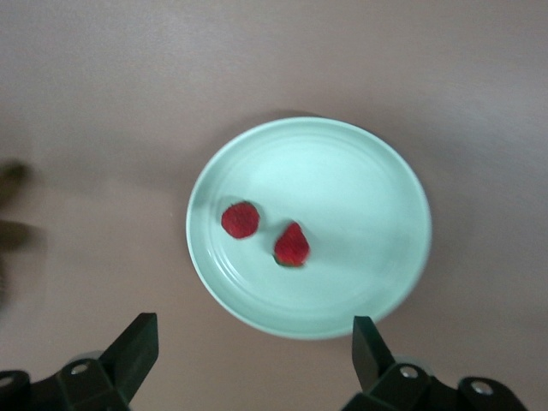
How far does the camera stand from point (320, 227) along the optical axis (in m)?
0.29

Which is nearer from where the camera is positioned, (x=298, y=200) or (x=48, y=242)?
(x=298, y=200)

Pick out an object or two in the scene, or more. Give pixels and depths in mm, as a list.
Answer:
- plate [359,171]: 270 mm

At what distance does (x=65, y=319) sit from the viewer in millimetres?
358

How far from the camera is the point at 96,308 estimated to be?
34.9cm

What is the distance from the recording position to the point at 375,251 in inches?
11.50

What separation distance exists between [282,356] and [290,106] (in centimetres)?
25.4

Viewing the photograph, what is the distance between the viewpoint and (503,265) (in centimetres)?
29.6

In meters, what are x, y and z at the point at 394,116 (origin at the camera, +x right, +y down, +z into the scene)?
(0.092, -0.073, 0.259)

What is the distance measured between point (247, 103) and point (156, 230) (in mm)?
146

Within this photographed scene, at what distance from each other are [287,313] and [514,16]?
29.5 cm

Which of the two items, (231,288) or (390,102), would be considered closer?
(390,102)

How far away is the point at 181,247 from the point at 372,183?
184mm

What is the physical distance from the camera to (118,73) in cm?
26.4

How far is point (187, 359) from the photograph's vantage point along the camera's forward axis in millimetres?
363

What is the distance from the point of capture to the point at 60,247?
326 millimetres

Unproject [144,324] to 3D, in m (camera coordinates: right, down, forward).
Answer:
(-0.055, 0.048, 0.137)

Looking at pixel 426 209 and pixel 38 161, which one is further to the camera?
pixel 38 161
